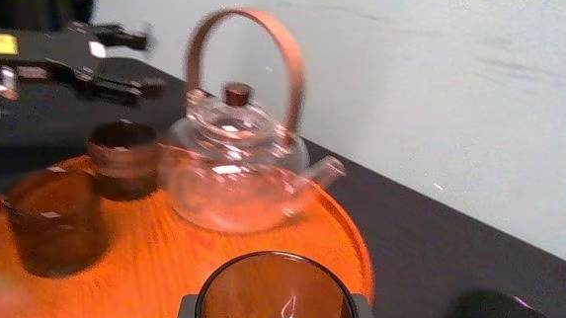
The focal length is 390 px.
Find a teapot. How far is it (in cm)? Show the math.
Position in the image: (236, 175)
Edge pixels: (197, 28), (272, 226)
Apparent size = √((272 − 197)² + (226 − 28)²) = 212 px
True size ≈ 18.7 cm
Distance = focal length × true size / apparent size = 390 × 18.7 / 212 = 34.4 cm
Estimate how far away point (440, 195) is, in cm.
46.4
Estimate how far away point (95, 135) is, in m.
0.385
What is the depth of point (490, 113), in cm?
40.1
